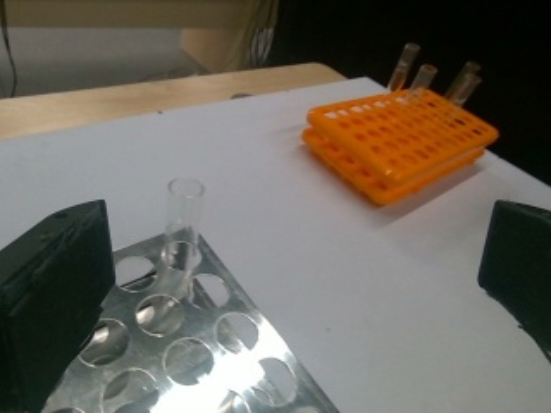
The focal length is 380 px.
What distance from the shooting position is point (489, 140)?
463 mm

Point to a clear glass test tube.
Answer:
(183,226)

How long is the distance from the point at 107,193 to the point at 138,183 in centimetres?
2.7

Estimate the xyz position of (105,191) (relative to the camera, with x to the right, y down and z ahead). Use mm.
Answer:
(-137, -12, 294)

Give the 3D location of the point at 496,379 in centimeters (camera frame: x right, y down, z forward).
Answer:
(15.3, 12.0, 26.5)

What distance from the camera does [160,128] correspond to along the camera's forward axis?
14.97 inches

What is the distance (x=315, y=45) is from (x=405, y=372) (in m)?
1.38

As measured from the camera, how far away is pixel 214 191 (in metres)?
0.33

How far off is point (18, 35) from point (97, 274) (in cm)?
234.3

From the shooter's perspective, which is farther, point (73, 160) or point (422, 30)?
point (422, 30)

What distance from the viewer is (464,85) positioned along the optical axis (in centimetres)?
38.8

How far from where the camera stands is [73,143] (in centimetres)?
32.6

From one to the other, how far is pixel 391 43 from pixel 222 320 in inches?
49.85

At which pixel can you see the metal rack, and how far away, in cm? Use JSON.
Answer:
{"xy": [176, 343], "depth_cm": 14.5}

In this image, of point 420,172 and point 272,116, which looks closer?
point 420,172

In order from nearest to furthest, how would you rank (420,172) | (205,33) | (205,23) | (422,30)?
1. (420,172)
2. (422,30)
3. (205,23)
4. (205,33)

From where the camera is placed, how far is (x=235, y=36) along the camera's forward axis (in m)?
1.81

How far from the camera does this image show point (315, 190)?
371 mm

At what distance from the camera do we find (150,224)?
0.924ft
